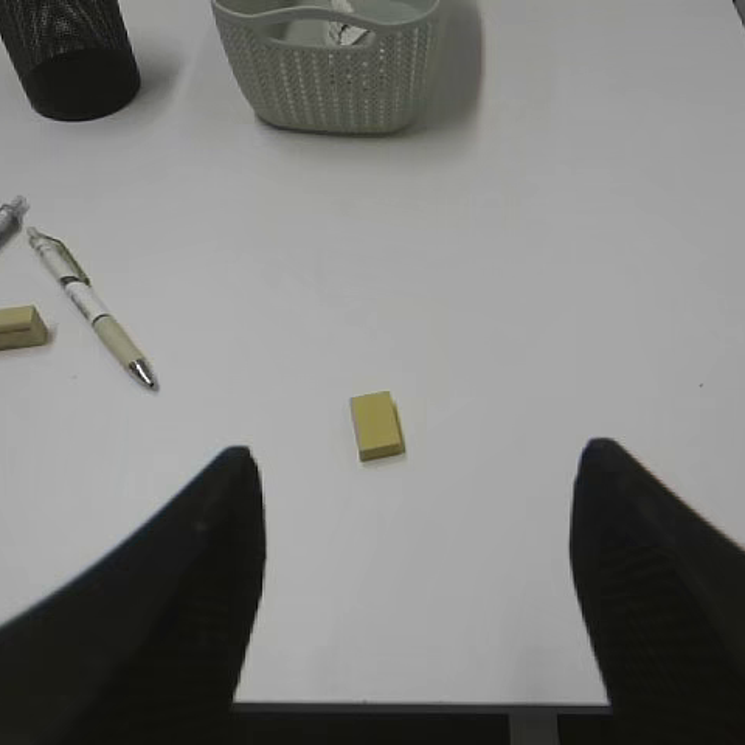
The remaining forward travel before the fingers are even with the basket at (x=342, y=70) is 406mm.
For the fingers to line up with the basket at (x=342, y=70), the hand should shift 42mm left.
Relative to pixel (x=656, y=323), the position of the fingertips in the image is lower.
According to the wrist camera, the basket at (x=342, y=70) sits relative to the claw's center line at 31mm up.
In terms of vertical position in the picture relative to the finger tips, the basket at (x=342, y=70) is further up.
